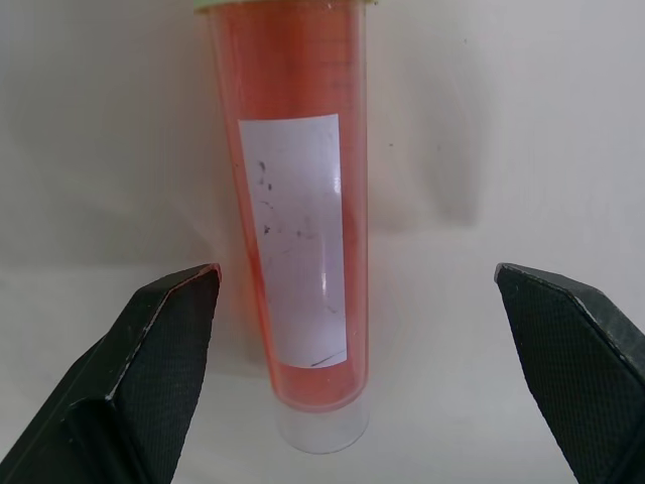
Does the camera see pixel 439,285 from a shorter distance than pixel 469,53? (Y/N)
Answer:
N
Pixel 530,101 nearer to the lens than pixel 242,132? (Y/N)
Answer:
N
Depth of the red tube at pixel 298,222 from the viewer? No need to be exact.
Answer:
roughly 8cm
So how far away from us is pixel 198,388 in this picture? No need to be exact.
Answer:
roughly 9cm
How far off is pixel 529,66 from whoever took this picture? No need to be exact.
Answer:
roughly 9cm
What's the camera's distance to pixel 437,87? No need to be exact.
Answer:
roughly 9cm
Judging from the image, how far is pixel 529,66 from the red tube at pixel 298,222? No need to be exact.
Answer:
roughly 7cm
